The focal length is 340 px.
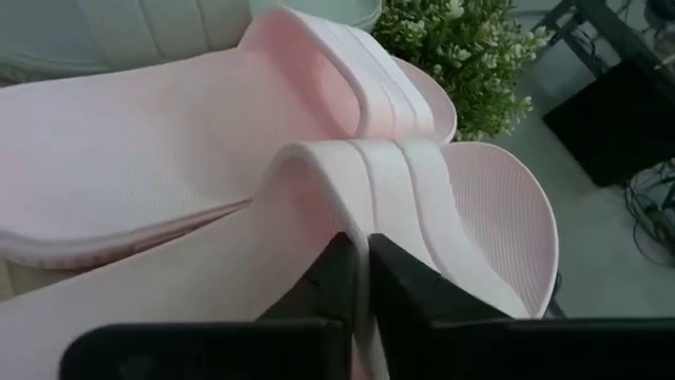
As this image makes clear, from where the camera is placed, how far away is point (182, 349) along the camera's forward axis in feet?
0.114

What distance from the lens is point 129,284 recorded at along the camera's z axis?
0.118 meters

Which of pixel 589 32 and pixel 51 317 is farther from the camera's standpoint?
pixel 589 32

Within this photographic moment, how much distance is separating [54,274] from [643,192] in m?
3.233

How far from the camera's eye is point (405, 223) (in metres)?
0.118

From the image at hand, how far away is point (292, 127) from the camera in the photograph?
0.590 feet

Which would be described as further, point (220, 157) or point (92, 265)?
point (220, 157)

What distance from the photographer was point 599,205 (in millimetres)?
2242

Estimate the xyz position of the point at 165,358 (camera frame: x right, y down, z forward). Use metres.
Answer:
(-0.017, 0.017, 0.035)

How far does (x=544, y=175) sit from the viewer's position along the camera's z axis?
2156 millimetres

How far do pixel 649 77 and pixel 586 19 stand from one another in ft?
2.549

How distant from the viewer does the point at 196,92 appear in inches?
7.01

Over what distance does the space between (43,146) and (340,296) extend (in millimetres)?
142

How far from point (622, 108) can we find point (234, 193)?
2.626 meters

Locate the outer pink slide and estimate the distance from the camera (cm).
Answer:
[443, 201], 13.4 cm

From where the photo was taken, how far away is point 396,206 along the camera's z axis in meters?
0.117

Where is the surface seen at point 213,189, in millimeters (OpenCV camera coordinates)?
(-52, 0, 148)
